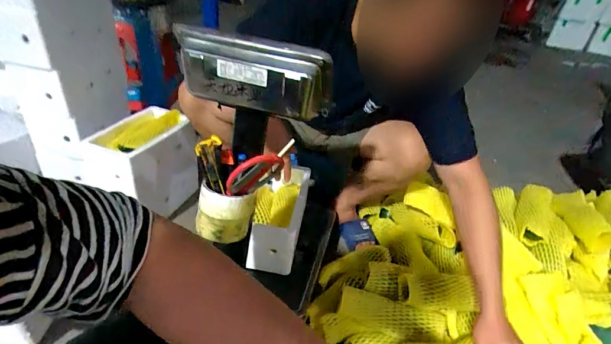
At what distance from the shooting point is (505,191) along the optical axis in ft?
3.613

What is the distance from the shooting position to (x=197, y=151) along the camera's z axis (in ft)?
1.802

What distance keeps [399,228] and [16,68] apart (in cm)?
114.3

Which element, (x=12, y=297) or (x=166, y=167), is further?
(x=166, y=167)

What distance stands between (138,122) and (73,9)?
34.7cm

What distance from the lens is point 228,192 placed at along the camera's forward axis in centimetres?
54.4

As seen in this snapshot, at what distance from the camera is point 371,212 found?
1.173 meters

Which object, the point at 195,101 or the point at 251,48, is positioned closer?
the point at 251,48

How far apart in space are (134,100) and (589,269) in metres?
1.640

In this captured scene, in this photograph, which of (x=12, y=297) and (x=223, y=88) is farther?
(x=223, y=88)

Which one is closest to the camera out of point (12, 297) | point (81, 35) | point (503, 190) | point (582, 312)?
point (12, 297)

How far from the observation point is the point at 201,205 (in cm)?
54.8

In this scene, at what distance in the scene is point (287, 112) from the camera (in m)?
0.526

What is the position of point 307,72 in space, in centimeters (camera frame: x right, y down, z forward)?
(0.3, -14.3, 50.0)

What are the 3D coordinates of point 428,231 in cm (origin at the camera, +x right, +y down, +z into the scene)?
(34.3, 16.8, 97.3)

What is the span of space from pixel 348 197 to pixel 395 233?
173 millimetres

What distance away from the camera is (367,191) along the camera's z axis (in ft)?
3.294

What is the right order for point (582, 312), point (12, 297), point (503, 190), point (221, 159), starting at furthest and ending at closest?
1. point (503, 190)
2. point (582, 312)
3. point (221, 159)
4. point (12, 297)

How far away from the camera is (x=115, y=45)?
3.608ft

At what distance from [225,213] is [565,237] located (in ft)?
3.320

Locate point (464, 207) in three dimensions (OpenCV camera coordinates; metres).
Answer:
(0.326, 0.074, 0.715)

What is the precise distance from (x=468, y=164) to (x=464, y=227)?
135 mm

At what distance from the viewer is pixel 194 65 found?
0.536m
